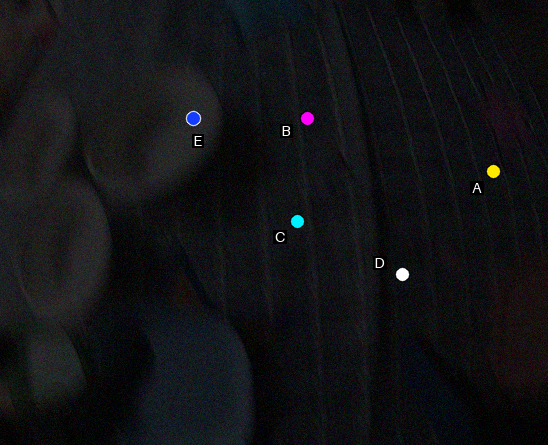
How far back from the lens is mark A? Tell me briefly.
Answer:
26.2 centimeters or so.
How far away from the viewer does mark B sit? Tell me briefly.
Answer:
About 28.2 centimeters from the camera.
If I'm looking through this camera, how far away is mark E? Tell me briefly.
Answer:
Its depth is about 26.7 centimeters.
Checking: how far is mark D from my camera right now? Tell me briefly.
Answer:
That's 24.7 centimeters.
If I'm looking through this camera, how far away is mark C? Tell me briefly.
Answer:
Around 25.9 centimeters.
